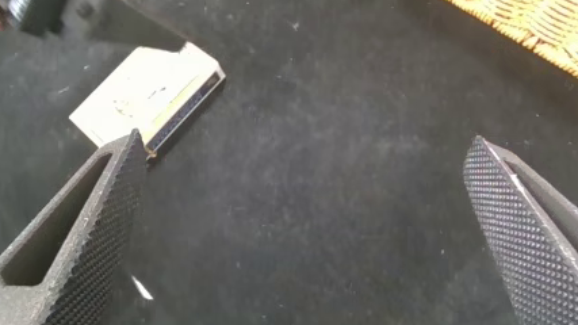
- distance camera to the surface at <451, 321> (mm): 231
- the surface at <387, 149> distance to camera (mm): 270
- nearest pick (the surface at <555, 222>, the surface at <249, 233>): surface at <555, 222>
- the surface at <201, 229> vs the surface at <37, 266> farther: surface at <201, 229>
- camera depth of the surface at <577, 271> (mm): 77
- d(the surface at <249, 233>, the surface at <451, 321>) (mm): 122
- the surface at <555, 222> distance from the surface at <387, 149> (mm): 181
